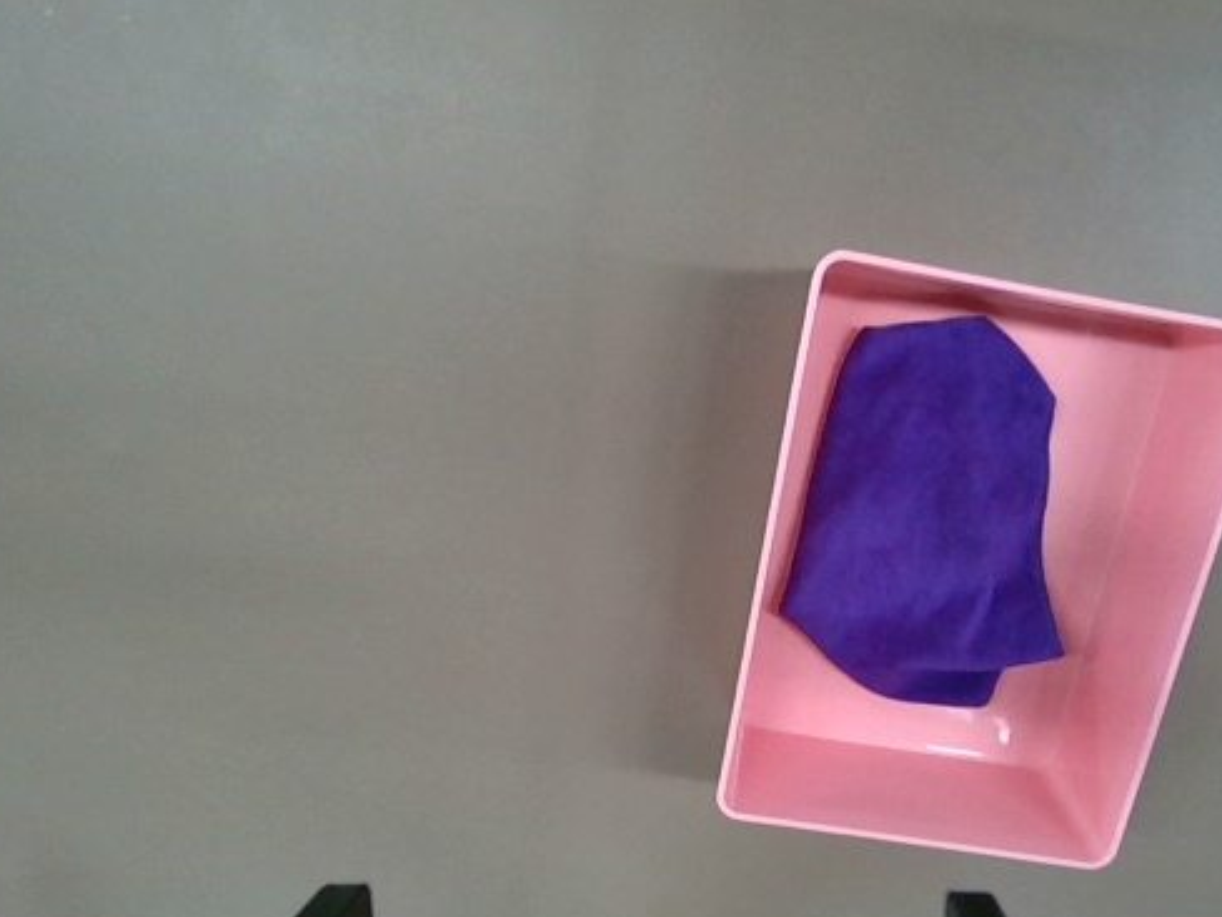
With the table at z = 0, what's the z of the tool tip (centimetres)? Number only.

45.1

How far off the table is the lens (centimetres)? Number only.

59.0

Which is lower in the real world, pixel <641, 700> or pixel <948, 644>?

pixel <641, 700>

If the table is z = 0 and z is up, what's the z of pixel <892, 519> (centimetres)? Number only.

1.6

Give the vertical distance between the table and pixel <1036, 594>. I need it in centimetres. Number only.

1.8

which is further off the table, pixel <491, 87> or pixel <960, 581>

pixel <960, 581>

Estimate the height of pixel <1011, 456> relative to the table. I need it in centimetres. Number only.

1.5

